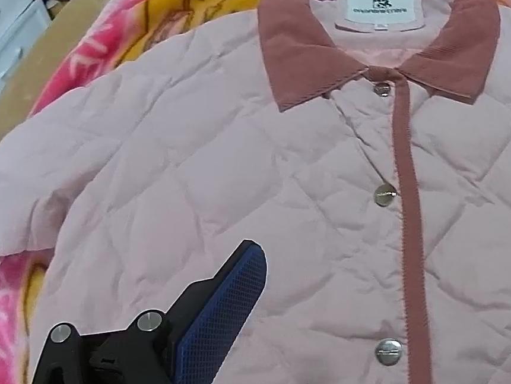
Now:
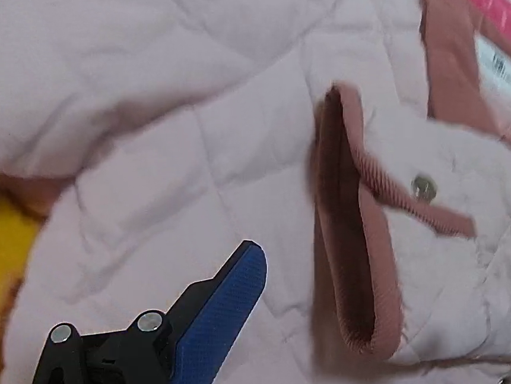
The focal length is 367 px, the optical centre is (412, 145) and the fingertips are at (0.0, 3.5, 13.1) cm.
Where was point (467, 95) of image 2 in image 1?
[309, 56]
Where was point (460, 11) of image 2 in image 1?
out of view
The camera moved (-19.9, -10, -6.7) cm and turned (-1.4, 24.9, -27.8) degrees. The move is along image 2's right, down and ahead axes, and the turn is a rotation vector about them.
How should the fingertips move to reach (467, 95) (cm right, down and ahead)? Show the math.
Same point in image 1: (309, 56)
Lens distortion: small
Without the rotation = (309, 56) rotated by (1.4, -24.9, 27.8) degrees = (181, -65)
Parallax in x = 181 - 467 = -286 px
Pixels from centre = 181 - 412 = -231 px
Depth = (focal length × move right - pixels from centre × move ahead) / parallax = (367 × (-19.9) - (-231) × (-6.7)) / (-286) = (-7303.3 - 1547.7) / (-286) = -8851 / (-286) = 30.9 cm
Right of the camera = (x - centre x) × depth / focal length = (467 - 412) × 30.9 / 367 = 4.6 cm
Down from the camera = (y - centre y) × depth / focal length = (95 - 145) × 30.9 / 367 = -4.2 cm
Offset = (right, down, depth) - fingertips = (4.6, -4.2, 30.9) - (0.0, 3.5, 13.1) = (4.6, -7.7, 17.8) cm
If I closed now, would that point be between the fingertips? no
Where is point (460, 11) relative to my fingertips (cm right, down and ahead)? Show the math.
Same point in image 1: out of view, so can't triangulate
Depth ≈ 32.9 cm
Right of the camera ≈ 4.5 cm
Down from the camera ≈ -12.6 cm
Offset = (right, down, depth) - fingertips = (4.5, -12.6, 32.9) - (0.0, 3.5, 13.1) = (4.5, -16.1, 19.8) cm
If I closed now, would that point be between the fingertips? no
